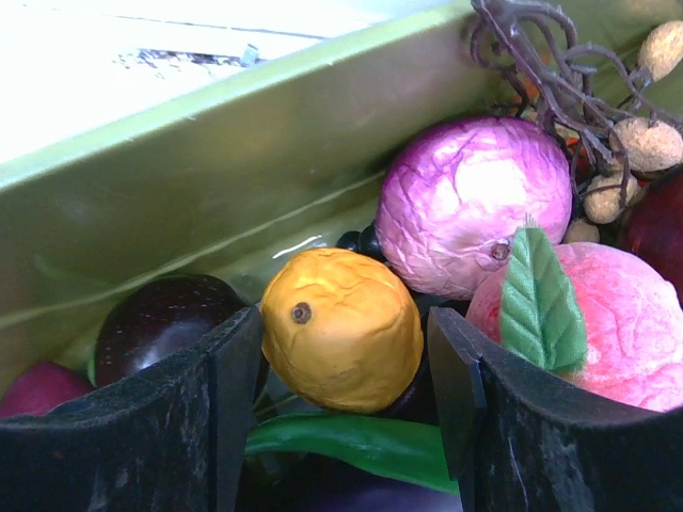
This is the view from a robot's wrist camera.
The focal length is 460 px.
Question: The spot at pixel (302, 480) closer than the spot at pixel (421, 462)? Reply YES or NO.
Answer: NO

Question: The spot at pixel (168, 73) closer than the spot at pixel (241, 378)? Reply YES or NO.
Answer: NO

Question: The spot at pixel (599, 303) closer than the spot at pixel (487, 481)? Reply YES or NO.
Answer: NO

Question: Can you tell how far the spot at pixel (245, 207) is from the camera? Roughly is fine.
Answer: 6 inches

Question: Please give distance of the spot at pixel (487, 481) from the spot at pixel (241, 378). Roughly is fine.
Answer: 3 inches

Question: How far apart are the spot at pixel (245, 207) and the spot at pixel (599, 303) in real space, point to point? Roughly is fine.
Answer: 4 inches

